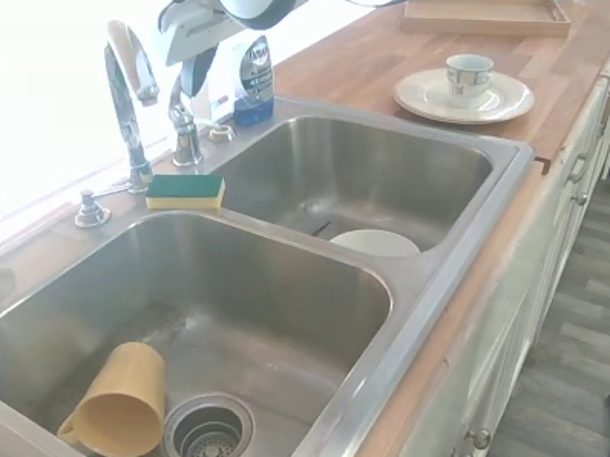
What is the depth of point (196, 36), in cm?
77.1
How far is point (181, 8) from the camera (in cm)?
72.7
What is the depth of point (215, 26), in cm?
79.4
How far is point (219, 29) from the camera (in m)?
0.81
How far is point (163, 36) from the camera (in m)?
0.73
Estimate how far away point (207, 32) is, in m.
0.79
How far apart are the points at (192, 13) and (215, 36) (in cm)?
8.1
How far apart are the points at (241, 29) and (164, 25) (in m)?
0.16
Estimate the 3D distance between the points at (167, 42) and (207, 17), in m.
0.07
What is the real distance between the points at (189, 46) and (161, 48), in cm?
4.5
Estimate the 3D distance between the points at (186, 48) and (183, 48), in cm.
0.7
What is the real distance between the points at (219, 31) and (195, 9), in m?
0.08
